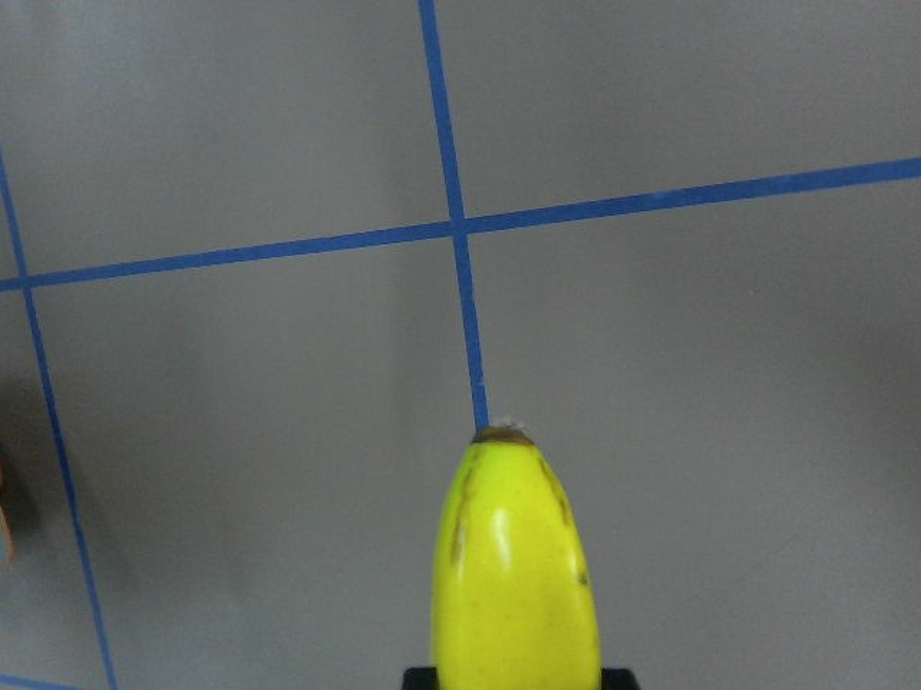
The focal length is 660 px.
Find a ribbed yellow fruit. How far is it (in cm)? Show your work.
Location: (513, 603)
Edge pixels: (435, 558), (584, 558)
Apparent size = 584 - 435 = 149 px
True size ≈ 3.3 cm
Distance = focal length * true size / apparent size = 660 * 3.3 / 149 = 14.6 cm
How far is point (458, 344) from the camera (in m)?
0.444
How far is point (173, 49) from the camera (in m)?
0.479
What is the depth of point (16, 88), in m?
0.536
